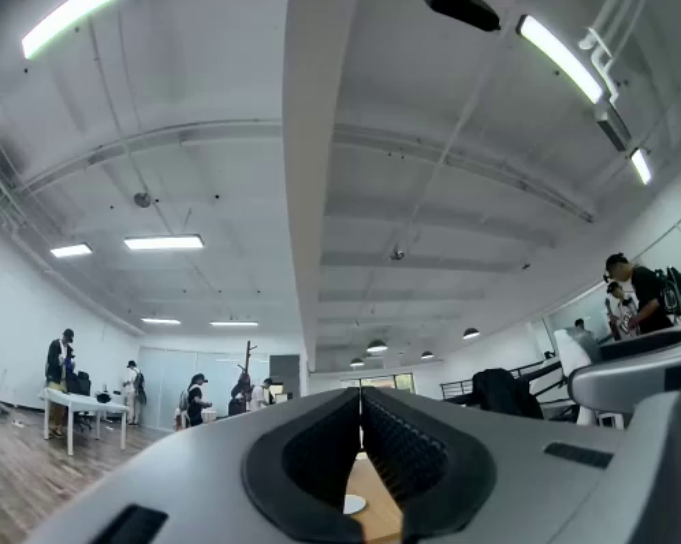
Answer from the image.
Is the distance from the camera to the surface at (345, 141) smaller than the distance from the camera to the surface at (434, 192)?
=> yes
For this image, determine the depth of the surface at (285, 317).
=> 22.5 ft
I need to know if the surface at (412, 328) is closer than 30 ft to the camera.
=> yes
depth from camera for the surface at (356, 272)
=> 15.6 ft
Does the surface at (512, 402) sit beyond the 1.7 ft mark from the camera?
=> yes
The surface at (285, 317) is how far from the surface at (345, 141)?
=> 19.5 ft
